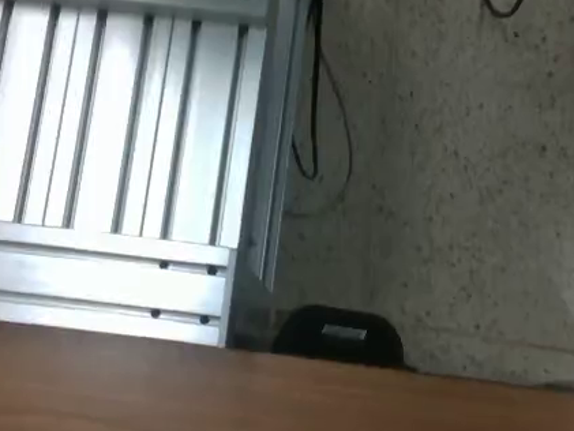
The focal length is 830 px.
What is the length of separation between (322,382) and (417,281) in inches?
29.95

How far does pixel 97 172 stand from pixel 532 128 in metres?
0.961

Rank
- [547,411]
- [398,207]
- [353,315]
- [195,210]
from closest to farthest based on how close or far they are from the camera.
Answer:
[195,210] < [547,411] < [353,315] < [398,207]

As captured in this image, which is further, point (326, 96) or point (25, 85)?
point (326, 96)

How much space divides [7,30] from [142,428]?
0.878 ft

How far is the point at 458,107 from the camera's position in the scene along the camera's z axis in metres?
1.323

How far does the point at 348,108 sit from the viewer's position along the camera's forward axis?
1324 millimetres

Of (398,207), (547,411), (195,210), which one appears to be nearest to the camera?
(195,210)

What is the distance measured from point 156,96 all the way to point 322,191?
80.8 cm

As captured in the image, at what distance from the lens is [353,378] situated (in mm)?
547

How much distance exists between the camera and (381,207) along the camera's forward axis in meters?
1.301

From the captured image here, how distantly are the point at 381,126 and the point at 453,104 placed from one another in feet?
0.393

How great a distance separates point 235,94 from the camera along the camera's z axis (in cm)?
50.9

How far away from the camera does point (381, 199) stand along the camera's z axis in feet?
4.276

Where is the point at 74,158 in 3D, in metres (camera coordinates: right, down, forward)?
(-0.129, -0.034, 0.504)

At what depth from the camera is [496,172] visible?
1.308 m

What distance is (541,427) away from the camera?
0.541 metres

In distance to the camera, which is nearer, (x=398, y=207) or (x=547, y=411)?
(x=547, y=411)

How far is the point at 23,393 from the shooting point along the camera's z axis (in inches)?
21.52

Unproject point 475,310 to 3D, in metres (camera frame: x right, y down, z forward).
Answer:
(0.285, 0.143, 1.280)

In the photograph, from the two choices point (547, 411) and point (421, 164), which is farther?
point (421, 164)

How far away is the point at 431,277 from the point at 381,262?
0.079m

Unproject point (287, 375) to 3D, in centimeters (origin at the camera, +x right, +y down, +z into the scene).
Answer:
(0.0, 10.4, 54.7)
